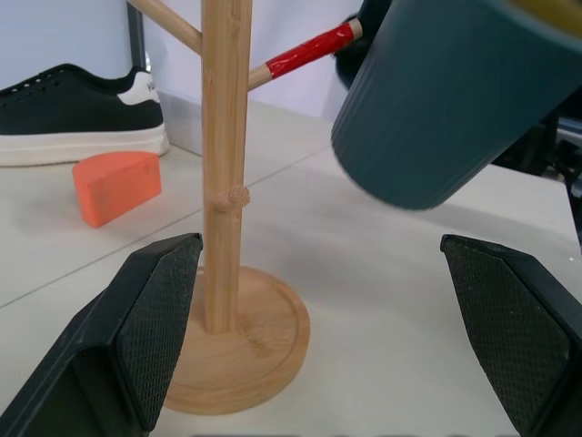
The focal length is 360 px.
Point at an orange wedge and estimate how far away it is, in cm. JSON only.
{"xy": [115, 187], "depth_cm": 35.6}
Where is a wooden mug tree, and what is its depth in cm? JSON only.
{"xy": [225, 183], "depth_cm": 18.2}
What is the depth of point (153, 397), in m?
0.068
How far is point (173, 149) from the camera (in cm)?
53.8
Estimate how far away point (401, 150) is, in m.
0.155
